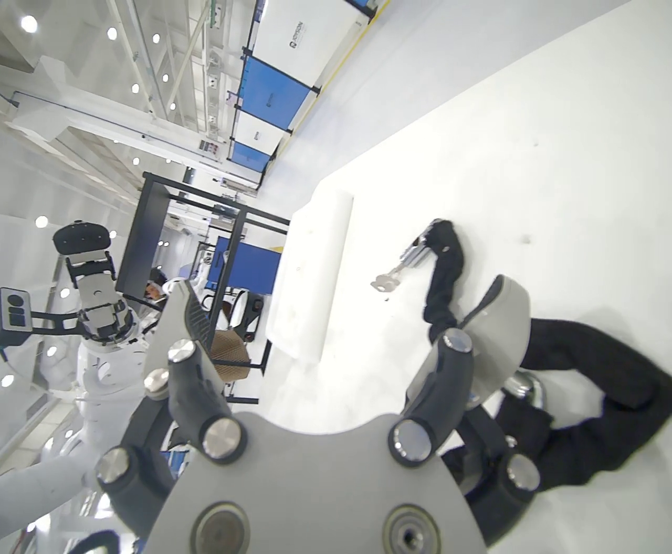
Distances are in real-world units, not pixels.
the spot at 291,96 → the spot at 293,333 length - 4282 mm
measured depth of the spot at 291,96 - 3714 mm
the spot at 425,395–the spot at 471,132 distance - 282 mm
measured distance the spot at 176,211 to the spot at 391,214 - 5344 mm
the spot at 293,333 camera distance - 443 mm
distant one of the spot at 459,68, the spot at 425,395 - The spot at 459,68
